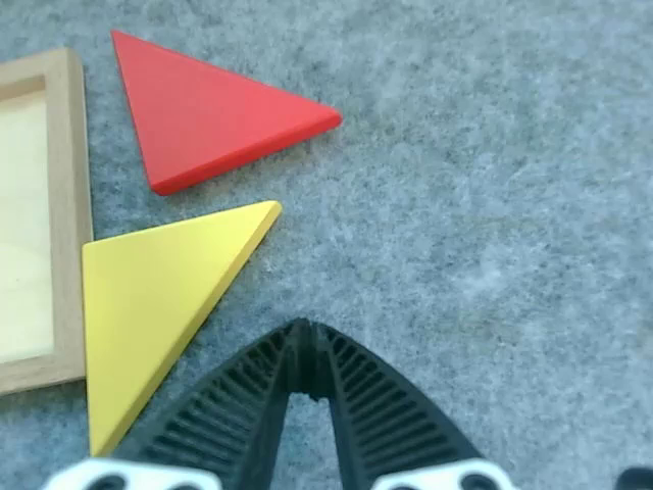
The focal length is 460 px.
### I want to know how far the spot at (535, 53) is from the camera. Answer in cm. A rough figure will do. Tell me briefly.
Approximately 15 cm.

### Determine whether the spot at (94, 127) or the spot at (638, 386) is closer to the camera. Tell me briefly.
The nearer one is the spot at (638, 386).

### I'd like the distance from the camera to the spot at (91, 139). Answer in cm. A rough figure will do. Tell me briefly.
The depth is 17 cm.

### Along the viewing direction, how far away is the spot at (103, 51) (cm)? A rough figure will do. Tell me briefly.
Approximately 18 cm.

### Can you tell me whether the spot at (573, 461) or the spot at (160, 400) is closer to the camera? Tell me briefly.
The spot at (573, 461) is the nearer one.

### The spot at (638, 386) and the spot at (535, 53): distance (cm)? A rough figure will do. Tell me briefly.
Around 11 cm.

